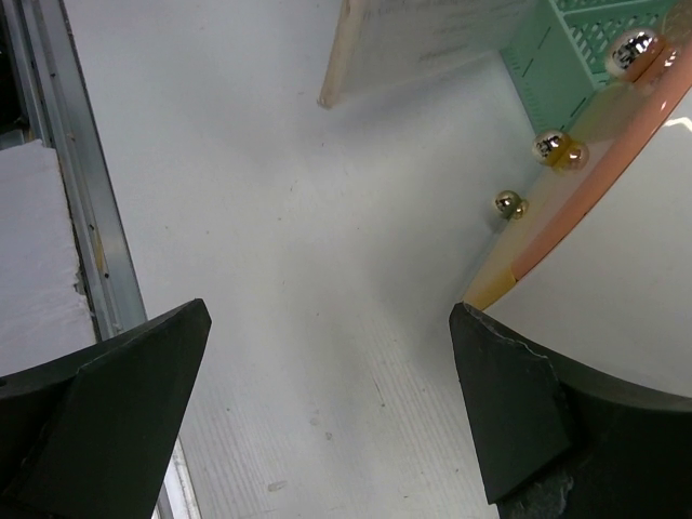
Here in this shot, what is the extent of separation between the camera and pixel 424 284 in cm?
36.9

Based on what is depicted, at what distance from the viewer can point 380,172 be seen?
406 millimetres

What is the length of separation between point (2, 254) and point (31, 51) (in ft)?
0.798

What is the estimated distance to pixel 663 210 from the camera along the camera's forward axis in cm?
14.4

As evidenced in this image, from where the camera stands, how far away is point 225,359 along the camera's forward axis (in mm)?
344

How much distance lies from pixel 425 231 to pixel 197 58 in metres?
0.306

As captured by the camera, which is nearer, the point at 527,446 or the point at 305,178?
the point at 527,446

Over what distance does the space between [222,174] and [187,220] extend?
0.180 ft

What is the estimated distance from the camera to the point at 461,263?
377 millimetres

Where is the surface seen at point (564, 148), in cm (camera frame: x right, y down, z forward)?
(13.0, -7.0, 24.9)

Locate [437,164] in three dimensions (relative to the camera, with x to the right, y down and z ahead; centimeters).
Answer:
(8.8, -9.8, 41.1)

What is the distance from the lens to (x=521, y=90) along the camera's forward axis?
17.01 inches

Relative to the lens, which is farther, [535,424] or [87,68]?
[87,68]

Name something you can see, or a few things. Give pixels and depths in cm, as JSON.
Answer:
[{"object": "desk", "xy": [270, 216], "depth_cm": 38.8}]

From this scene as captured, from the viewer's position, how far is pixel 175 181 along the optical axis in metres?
0.399

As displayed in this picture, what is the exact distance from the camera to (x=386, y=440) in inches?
12.81

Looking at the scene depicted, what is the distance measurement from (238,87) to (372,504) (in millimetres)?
405

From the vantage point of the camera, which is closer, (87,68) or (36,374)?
(36,374)
